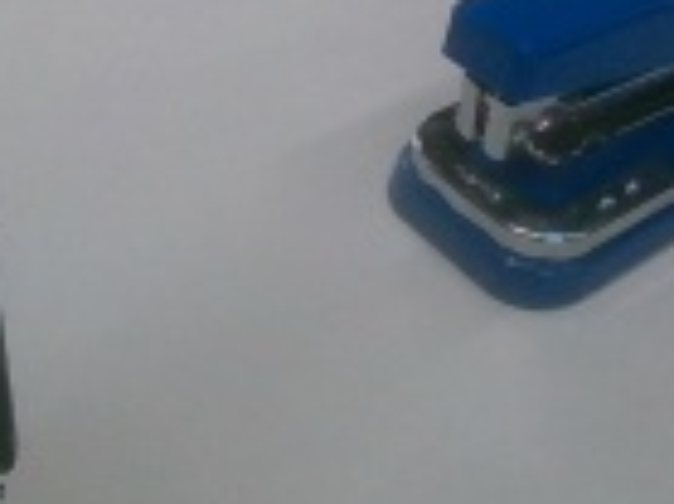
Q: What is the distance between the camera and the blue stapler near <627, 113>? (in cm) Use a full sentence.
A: The blue stapler near <627, 113> sits 23.6 cm from the camera.
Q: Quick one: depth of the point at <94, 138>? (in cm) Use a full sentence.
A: Seen from the camera, the point at <94, 138> lies at a depth of 27.0 cm.
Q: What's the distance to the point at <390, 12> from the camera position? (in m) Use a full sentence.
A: The depth of the point at <390, 12> is 0.314 m.
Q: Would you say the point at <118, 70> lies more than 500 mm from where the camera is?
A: nope
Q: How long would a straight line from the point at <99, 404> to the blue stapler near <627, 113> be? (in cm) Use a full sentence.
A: Taking depth into account, the point at <99, 404> and the blue stapler near <627, 113> are 13.1 cm apart.
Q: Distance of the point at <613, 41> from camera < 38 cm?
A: yep
